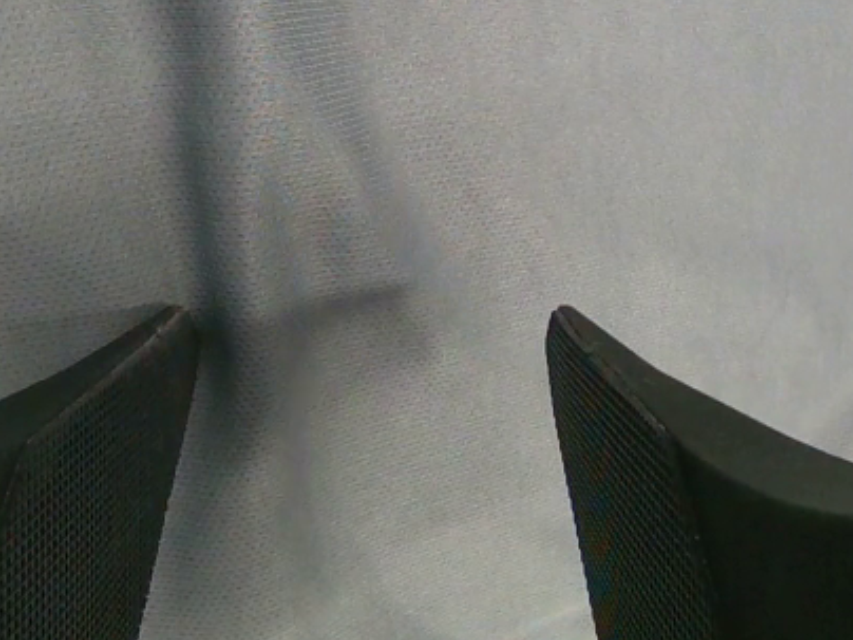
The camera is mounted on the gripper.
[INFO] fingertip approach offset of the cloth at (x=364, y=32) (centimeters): 4
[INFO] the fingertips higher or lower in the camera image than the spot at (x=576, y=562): higher
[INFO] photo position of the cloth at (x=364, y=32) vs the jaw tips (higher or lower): higher
